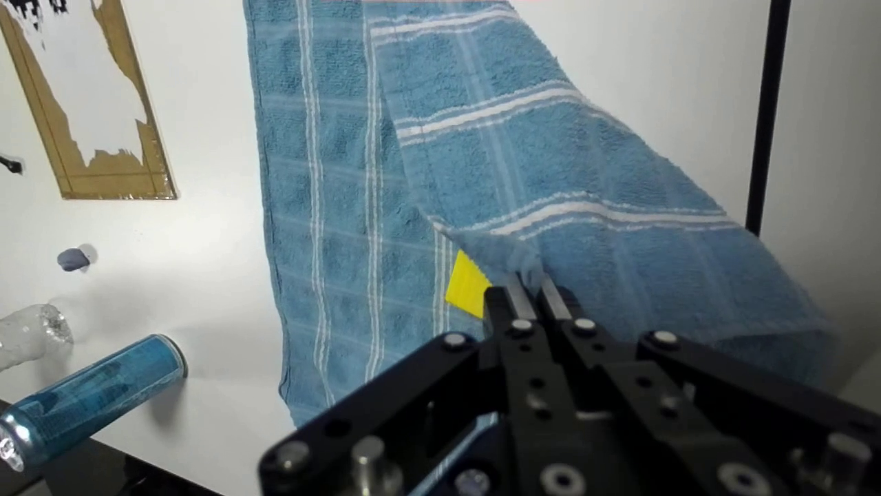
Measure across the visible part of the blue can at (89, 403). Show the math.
Actual size ≈ 6.5 cm
Opposite edges: (71, 374), (104, 427)
Size in pixels = √((104 - 71)² + (427 - 374)²) = 62 px
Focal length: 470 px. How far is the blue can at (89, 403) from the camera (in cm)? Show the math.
Depth = focal length × actual size / size in pixels = 470 × 6.5 / 62 = 49.3 cm
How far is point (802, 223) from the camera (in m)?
0.240
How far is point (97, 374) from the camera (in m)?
0.495
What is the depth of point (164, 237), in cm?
49.9
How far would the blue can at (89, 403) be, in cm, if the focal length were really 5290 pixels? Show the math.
Depth = focal length × actual size / size in pixels = 5290 × 6.5 / 62 = 554.6 cm
